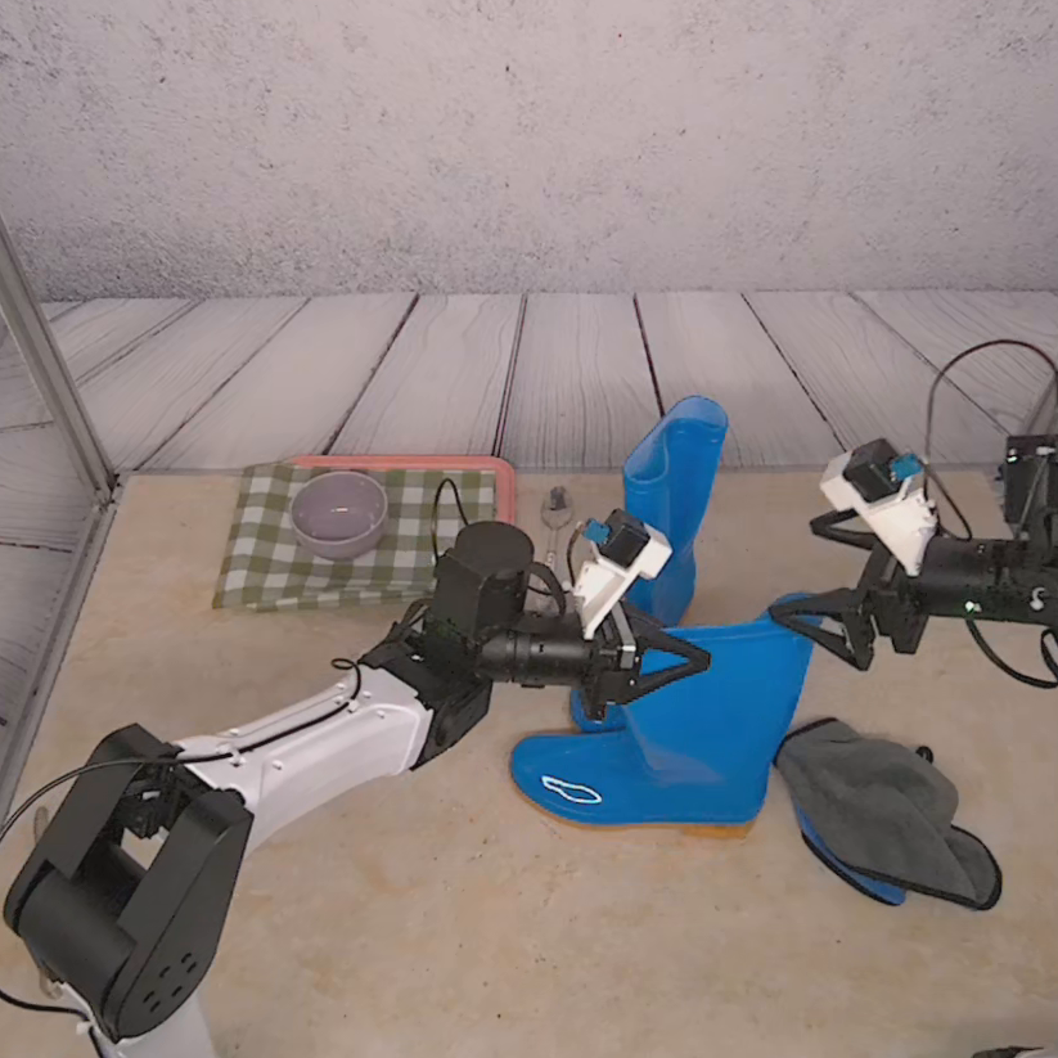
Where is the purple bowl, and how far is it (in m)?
(332, 516), 1.142 m
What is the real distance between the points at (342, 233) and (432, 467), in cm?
32.1
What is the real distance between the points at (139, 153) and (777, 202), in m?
0.64
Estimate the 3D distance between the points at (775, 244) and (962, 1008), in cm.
74.9
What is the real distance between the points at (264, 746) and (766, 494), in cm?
83.3
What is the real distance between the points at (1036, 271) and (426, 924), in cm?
92.7
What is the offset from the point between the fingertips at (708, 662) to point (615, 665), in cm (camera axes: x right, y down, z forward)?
-7.9, -0.5, -5.6
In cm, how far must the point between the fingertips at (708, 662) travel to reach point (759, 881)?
27.1
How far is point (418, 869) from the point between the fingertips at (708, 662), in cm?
35.6
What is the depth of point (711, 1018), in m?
0.82
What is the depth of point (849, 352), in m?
1.14
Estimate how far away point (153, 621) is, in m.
1.09
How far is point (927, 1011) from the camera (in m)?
0.82
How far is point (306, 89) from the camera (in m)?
0.91
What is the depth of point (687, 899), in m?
0.88
